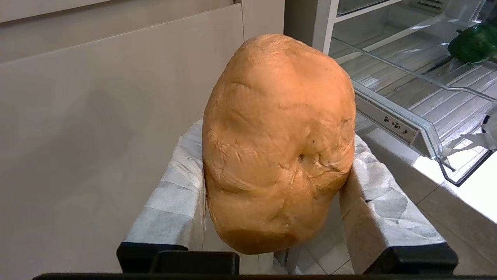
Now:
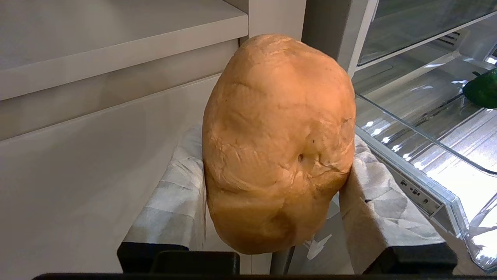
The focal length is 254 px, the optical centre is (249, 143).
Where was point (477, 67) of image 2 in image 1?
[461, 26]
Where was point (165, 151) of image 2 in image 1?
[173, 78]
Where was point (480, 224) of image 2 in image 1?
[452, 148]
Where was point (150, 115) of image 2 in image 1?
[159, 41]
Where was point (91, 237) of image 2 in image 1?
[113, 155]
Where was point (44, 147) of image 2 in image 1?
[77, 59]
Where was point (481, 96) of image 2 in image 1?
[464, 51]
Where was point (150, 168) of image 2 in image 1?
[161, 93]
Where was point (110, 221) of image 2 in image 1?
[128, 141]
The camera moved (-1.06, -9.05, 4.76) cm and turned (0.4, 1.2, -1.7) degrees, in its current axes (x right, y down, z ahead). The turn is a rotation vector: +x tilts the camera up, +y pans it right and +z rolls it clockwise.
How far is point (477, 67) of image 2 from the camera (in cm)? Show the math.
Same point in image 1: (461, 26)
Lens distortion: small
With the camera's turn undone = (461, 26) rotated by (-0.4, -1.2, 1.7) degrees = (455, 36)
Shift in y = 36 - 67 = -31 px
Pixels from centre = 36 - 143 = -107 px
Depth = (focal length * move down - pixels from centre * move ahead) / shift = (254 * (-9.05) - (-107) * 4.76) / (-31) = (-2298.7 - (-509.32)) / (-31) = -1789.38 / (-31) = 57.7 cm
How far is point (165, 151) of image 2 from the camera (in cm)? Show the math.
Same point in image 1: (173, 78)
Lens distortion: small
With the camera's turn undone = (173, 78) rotated by (-0.4, -1.2, 1.7) degrees = (169, 77)
Shift in y = 77 - 151 = -74 px
Pixels from centre = 77 - 143 = -66 px
Depth = (focal length * move down - pixels from centre * move ahead) / shift = (254 * (-9.05) - (-66) * 4.76) / (-74) = (-2298.7 - (-314.16)) / (-74) = -1984.54 / (-74) = 26.8 cm
